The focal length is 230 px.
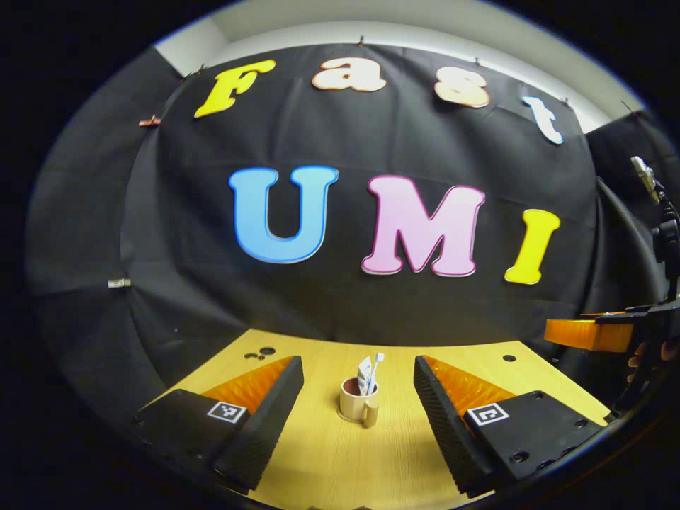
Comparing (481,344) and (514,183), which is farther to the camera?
(481,344)

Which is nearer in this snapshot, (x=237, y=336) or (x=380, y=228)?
(x=380, y=228)

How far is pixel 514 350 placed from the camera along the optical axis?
1.982ft

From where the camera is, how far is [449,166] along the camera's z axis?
56.5 centimetres

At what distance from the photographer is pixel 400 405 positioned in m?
0.42

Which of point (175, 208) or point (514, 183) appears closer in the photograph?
point (514, 183)

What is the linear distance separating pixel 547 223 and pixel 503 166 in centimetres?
28.3

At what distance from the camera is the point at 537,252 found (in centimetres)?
56.6

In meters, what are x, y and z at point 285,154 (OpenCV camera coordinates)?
(-0.171, -0.343, 0.608)

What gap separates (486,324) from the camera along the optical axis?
0.66 m

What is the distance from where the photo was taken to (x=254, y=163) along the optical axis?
620 mm

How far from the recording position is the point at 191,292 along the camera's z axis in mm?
683

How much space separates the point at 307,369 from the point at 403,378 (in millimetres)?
278

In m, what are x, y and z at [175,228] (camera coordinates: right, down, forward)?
(-0.611, -0.113, 0.671)

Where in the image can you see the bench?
(397, 461)

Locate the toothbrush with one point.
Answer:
(378, 360)

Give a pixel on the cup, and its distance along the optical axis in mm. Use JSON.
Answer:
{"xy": [358, 405], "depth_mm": 365}

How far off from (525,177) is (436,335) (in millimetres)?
699

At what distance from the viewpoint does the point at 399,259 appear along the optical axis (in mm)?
635

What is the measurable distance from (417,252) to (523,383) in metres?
0.59
